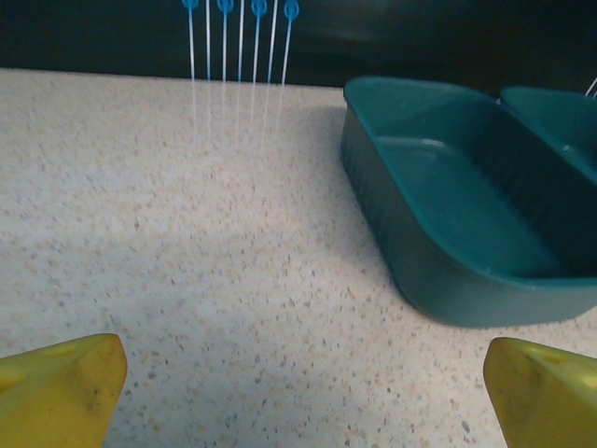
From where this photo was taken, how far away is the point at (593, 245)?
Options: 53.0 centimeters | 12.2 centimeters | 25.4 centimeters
25.4 centimeters
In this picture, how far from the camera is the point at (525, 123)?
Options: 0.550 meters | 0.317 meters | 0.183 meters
0.317 meters
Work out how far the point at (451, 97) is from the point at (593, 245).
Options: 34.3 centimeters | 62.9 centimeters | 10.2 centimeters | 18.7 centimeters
18.7 centimeters
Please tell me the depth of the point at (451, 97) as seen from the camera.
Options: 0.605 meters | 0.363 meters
0.363 meters
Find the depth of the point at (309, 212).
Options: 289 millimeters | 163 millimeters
289 millimeters
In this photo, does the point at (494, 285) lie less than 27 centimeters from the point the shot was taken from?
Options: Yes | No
Yes
